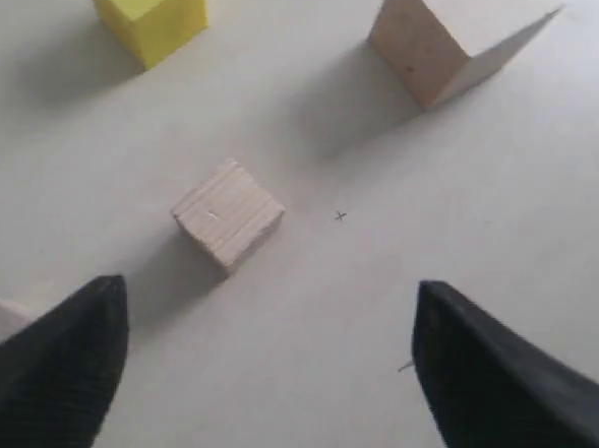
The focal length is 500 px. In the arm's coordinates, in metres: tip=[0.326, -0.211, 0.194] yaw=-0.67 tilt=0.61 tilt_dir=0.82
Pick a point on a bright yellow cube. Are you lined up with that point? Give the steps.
Bright yellow cube: pixel (150, 1)
Spot straight below the gripper: (254, 312)
Gap right in the picture ≈ -0.071 m
Gap up in the picture ≈ 0.195 m
Picture right, in the arm's axes = (cos(yaw), sin(yaw)) = (cos(-0.67), sin(-0.67)) = (0.784, -0.621)
Picture up, in the arm's axes = (-sin(yaw), cos(yaw)) = (0.621, 0.784)
Move = gap right × picture right + gap up × picture up = -0.071 × (0.784, -0.621) + 0.195 × (0.621, 0.784) = (0.065, 0.197) m
Goal = tip + move = (0.326, -0.211) + (0.065, 0.197) = (0.391, -0.014) m
Distance to move = √(0.065² + 0.197²) = 0.207 m
Lined up (within 0.02 m)? 0.207 ≥ 0.02, so no
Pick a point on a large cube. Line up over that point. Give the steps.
Large cube: pixel (455, 18)
Spot straight below the gripper: (254, 312)
Gap right in the picture ≈ 0.120 m
Gap up in the picture ≈ 0.177 m
Picture right, in the arm's axes = (cos(yaw), sin(yaw)) = (cos(-0.67), sin(-0.67)) = (0.784, -0.621)
Picture up, in the arm's axes = (-sin(yaw), cos(yaw)) = (0.621, 0.784)
Move = gap right × picture right + gap up × picture up = 0.120 × (0.784, -0.621) + 0.177 × (0.621, 0.784) = (0.204, 0.064) m
Goal = tip + move = (0.326, -0.211) + (0.204, 0.064) = (0.530, -0.147) m
Distance to move = √(0.204² + 0.064²) = 0.214 m
Lined up already (within 0.02 m)? 0.214 ≥ 0.02, so no
